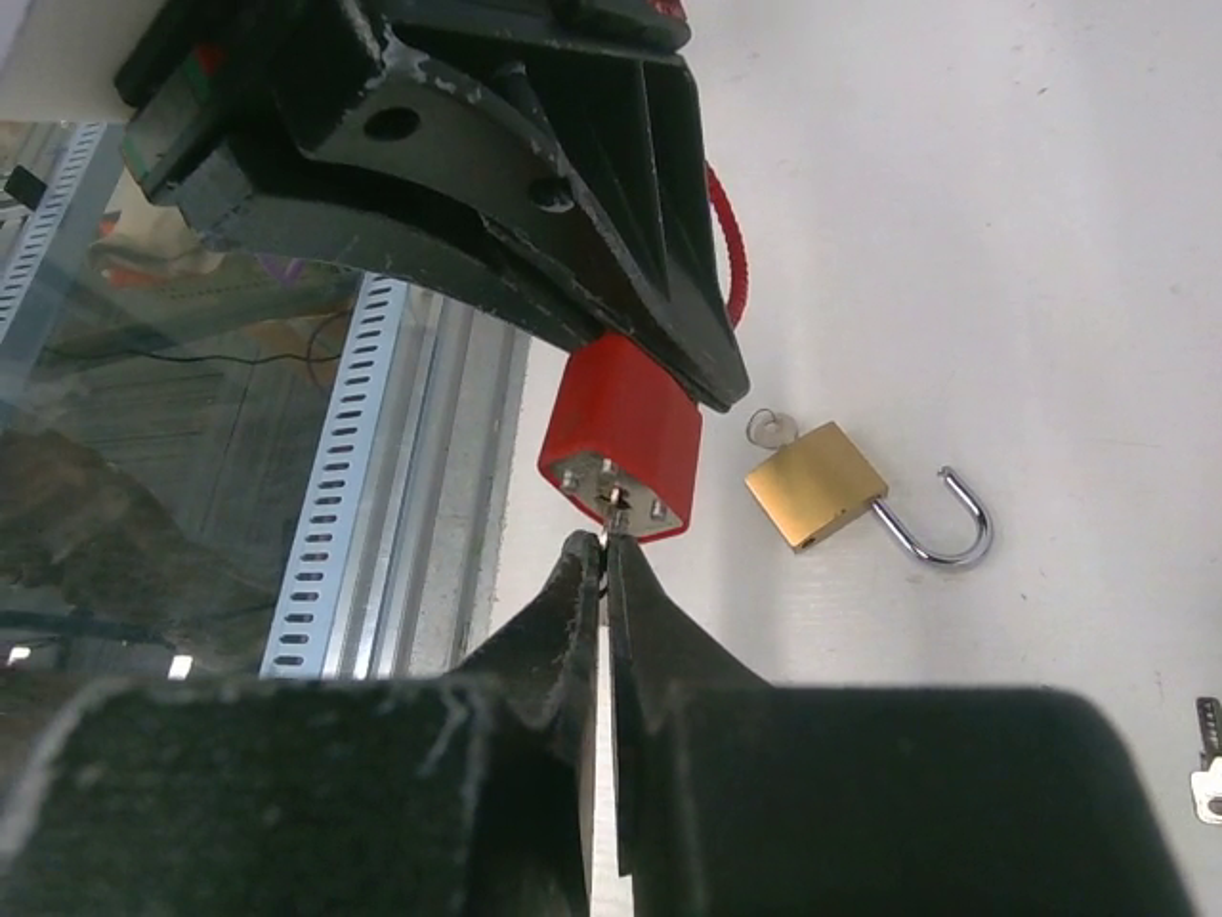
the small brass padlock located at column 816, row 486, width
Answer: 47 mm
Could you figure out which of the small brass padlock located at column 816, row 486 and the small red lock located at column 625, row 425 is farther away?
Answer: The small brass padlock
